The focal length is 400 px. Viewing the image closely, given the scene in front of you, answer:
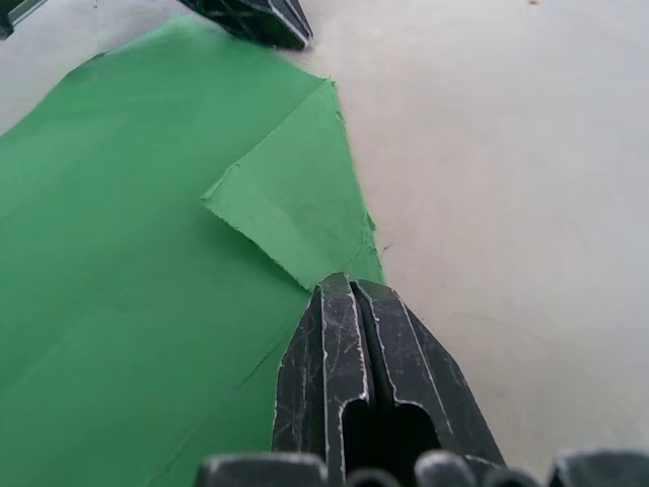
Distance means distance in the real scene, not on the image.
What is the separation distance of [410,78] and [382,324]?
12.1cm

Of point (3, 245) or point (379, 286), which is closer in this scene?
point (379, 286)

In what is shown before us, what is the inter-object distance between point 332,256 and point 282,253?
0.046ft

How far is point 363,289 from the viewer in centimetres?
8.1

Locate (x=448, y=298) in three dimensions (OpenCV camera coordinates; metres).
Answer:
(0.034, 0.016, 0.108)

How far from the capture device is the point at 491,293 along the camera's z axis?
0.354 ft

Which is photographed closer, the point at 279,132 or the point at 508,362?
the point at 508,362

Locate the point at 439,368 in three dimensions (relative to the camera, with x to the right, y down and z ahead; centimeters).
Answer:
(1.8, 2.1, 6.3)

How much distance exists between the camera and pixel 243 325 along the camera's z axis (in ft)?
0.345

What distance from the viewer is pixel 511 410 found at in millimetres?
91

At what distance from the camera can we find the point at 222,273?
0.374 ft

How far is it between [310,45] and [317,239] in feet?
0.334

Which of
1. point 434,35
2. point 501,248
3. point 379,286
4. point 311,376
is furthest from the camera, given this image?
point 434,35

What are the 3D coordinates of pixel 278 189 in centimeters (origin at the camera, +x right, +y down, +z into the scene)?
(-1.4, -1.6, 12.2)

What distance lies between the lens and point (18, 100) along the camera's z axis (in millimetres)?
172

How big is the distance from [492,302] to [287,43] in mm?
128

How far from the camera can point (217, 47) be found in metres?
0.173

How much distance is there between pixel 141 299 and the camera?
0.368 feet

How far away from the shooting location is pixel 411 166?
131 mm

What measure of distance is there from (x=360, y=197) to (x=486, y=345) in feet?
0.181

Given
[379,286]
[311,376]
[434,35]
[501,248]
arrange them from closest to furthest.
1. [311,376]
2. [379,286]
3. [501,248]
4. [434,35]

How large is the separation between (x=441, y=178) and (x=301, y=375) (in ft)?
0.294

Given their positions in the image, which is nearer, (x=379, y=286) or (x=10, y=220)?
(x=379, y=286)
